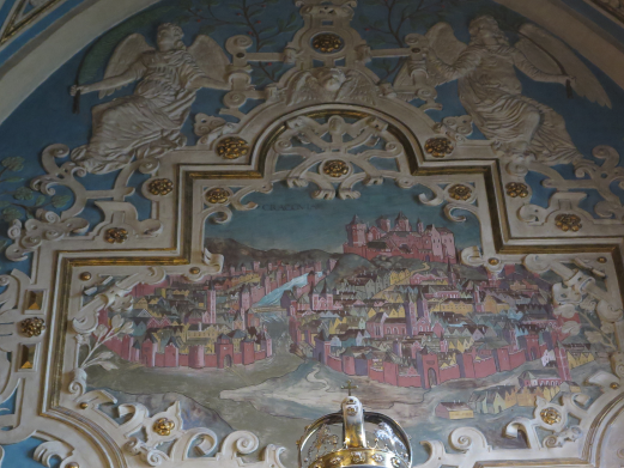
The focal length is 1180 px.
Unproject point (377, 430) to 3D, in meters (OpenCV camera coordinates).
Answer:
(0.31, 0.92, 5.47)

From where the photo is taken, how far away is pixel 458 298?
7.05 meters

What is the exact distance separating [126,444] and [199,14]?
352 cm

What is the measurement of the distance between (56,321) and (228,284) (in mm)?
1029

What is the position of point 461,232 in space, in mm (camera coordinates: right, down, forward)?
(940, -8, 7378)

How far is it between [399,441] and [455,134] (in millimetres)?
2881

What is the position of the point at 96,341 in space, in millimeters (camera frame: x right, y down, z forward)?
(-1248, 625, 6841)

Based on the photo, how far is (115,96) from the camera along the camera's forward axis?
8101mm

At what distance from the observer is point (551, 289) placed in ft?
23.3

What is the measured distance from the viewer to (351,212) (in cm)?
749

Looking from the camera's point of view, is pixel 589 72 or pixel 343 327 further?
pixel 589 72

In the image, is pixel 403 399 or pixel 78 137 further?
pixel 78 137

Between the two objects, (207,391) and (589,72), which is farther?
(589,72)

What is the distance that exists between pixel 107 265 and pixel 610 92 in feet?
11.9

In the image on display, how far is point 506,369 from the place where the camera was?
6720 millimetres

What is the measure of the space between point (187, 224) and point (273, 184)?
0.64 metres

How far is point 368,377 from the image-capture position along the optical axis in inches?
264

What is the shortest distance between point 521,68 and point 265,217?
7.25ft

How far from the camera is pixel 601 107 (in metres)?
8.06

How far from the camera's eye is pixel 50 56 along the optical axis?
8211mm

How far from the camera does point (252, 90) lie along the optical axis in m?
8.12
